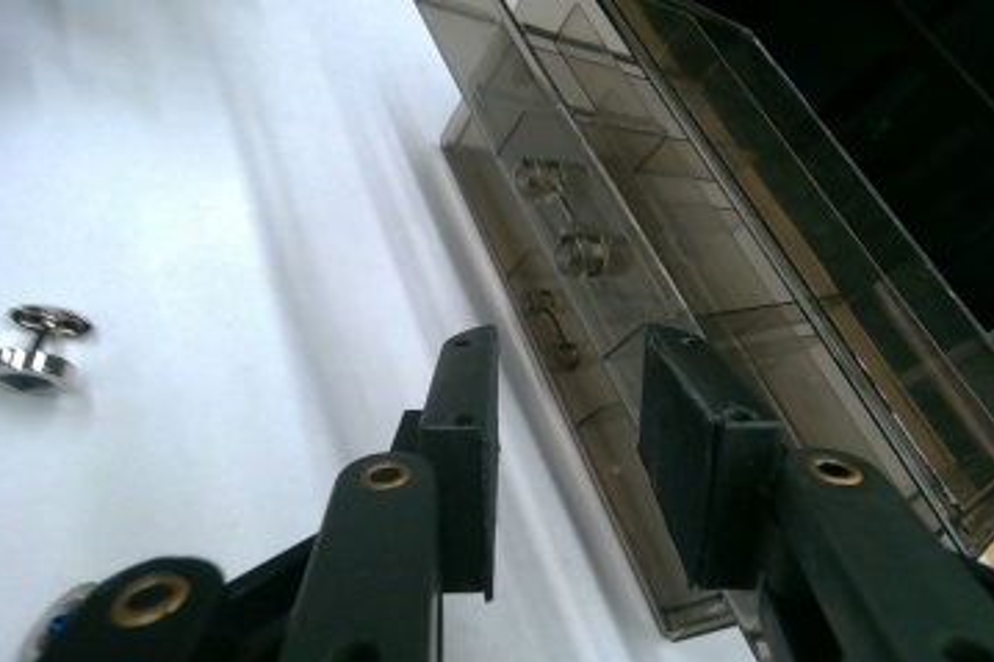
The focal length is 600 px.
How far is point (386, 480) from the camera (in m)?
0.070
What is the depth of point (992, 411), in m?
0.232
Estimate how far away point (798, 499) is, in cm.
6.5
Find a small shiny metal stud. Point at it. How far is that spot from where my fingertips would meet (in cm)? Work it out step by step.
Where the fingertips would meet: pixel (567, 367), depth ≈ 11.2 cm
Small shiny metal stud: pixel (20, 369), depth ≈ 14.0 cm
Ahead = object depth - fingertip depth = 14.0 - 11.2 = 2.8 cm
Right of the fingertips ≈ -12.6 cm
Down from the fingertips ≈ 0.2 cm
Distance = √(ahead² + right² + down²) = √(2.8² + (-12.6)² + 0.2²) = 12.9 cm
